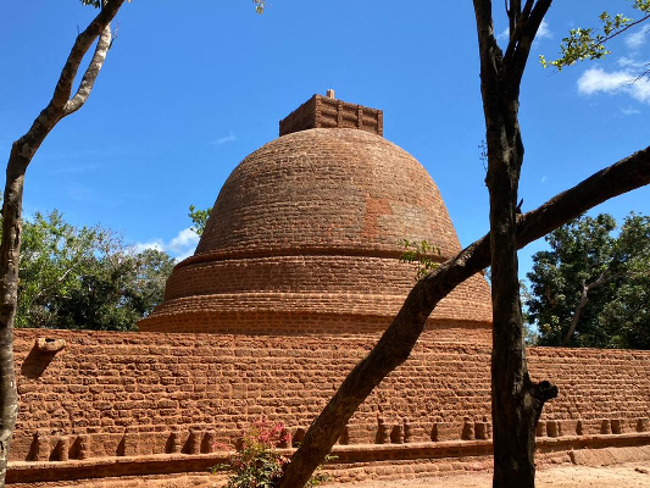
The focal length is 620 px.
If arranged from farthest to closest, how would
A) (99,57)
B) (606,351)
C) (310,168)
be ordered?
(310,168) → (606,351) → (99,57)

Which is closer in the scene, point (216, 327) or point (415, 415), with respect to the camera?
point (415, 415)

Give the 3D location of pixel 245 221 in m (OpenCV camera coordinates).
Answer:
(-1.72, -0.49, 13.48)

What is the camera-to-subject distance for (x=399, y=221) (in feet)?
43.6

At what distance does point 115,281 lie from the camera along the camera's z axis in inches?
1024

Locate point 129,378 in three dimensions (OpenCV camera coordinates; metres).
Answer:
(-2.49, 1.72, 7.93)

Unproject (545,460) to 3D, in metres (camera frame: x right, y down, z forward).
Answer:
(3.60, 3.53, 10.20)

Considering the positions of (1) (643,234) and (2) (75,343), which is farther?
(1) (643,234)

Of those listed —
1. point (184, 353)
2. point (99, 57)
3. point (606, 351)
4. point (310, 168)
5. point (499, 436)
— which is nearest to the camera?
point (499, 436)

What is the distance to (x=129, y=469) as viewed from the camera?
7.55 meters

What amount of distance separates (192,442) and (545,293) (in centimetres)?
1968

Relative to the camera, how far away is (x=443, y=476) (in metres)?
9.25

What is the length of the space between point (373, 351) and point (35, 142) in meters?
3.20

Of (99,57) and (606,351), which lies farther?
(606,351)

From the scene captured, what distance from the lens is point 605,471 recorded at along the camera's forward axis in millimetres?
10206

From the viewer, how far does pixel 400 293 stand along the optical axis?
12212 mm

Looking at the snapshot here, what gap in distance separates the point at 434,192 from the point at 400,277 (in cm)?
355

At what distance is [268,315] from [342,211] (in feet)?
9.49

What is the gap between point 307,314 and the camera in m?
11.5

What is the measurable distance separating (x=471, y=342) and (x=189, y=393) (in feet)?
19.7

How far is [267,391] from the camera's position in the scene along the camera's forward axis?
28.2 ft

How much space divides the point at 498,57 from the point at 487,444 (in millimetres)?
6738

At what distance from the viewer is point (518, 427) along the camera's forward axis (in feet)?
13.6
